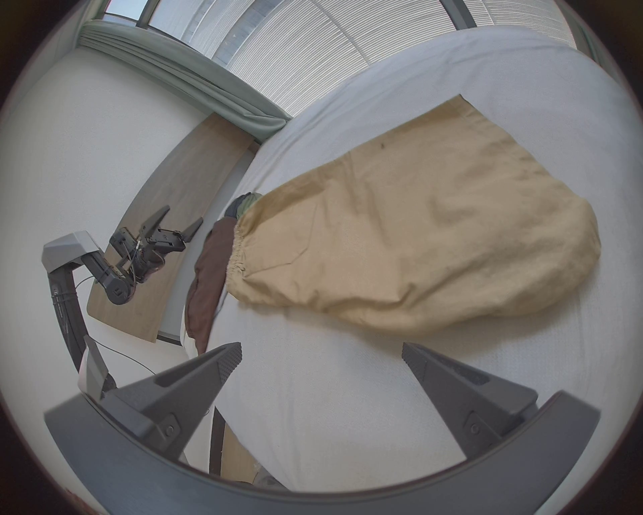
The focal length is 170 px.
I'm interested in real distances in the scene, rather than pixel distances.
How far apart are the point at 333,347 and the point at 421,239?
0.13 metres

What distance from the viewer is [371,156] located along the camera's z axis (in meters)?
0.21

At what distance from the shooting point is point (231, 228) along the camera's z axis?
48.0cm

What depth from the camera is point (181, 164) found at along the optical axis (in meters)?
0.77

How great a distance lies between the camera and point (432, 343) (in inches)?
4.12

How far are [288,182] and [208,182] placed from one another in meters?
0.93

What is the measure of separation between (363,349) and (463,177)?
0.610 ft

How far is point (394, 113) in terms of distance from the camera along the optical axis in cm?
24.9

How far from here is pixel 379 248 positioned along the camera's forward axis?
16.6 centimetres

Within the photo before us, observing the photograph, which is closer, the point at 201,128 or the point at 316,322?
the point at 316,322

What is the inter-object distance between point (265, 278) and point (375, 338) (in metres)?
0.16

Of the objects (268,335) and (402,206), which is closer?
(402,206)

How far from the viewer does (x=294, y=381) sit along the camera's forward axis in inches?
6.57

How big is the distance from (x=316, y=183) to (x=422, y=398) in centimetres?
29.2

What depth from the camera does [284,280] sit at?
21.0 centimetres

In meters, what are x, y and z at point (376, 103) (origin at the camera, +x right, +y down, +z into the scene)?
(0.134, -0.362, 0.311)

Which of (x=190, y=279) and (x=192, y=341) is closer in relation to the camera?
(x=192, y=341)

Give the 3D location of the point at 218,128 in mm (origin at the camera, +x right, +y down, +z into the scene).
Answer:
(-723, -916, 944)

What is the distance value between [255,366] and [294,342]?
9.1 cm

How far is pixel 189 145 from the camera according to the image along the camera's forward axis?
812 millimetres

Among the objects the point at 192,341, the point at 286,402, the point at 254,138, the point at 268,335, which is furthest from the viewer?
the point at 254,138

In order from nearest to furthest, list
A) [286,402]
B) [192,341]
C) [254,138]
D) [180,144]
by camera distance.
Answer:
[286,402] → [192,341] → [180,144] → [254,138]

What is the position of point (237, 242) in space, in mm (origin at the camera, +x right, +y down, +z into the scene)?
(-181, -35, 359)
